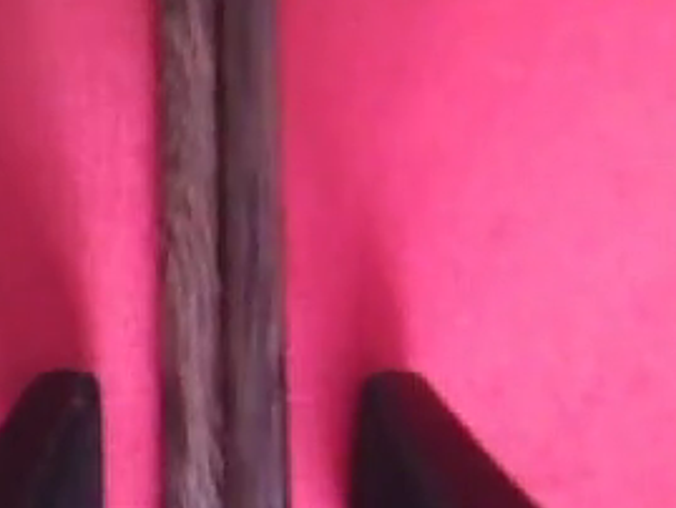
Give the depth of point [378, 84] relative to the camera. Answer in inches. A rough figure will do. I'd estimate 5 in.
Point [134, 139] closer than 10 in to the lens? yes
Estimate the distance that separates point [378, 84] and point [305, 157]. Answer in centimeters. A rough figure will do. They're about 1 cm apart.
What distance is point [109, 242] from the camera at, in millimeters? Roughly 124 mm.
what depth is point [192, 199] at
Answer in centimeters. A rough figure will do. Depth: 12 cm.
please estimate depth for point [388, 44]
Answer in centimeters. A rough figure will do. 12 cm, roughly.
